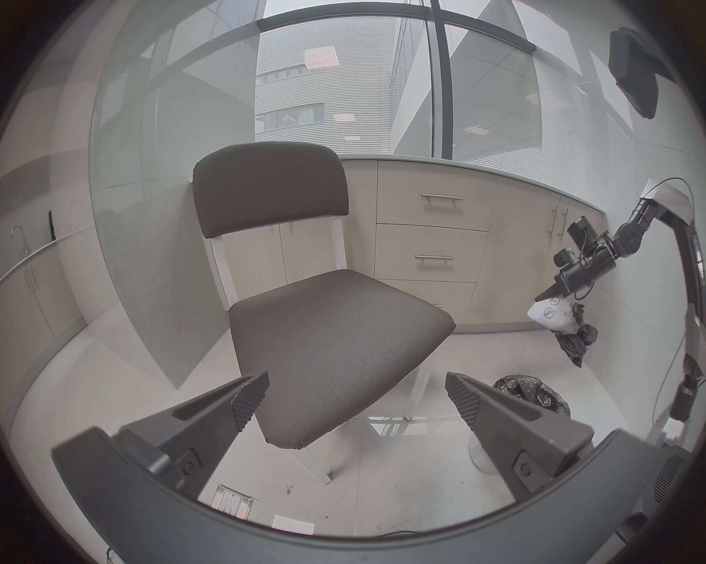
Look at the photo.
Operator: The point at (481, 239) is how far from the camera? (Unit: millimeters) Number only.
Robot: 656
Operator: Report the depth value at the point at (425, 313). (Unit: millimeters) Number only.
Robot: 353
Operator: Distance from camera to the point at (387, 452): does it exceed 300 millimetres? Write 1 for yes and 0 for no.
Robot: 1
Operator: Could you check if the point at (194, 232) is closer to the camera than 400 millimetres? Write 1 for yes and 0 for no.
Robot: 0
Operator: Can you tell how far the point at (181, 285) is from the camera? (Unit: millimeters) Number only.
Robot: 640
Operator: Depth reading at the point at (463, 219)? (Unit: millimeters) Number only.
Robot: 632
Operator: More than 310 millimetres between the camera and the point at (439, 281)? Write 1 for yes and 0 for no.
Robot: 1
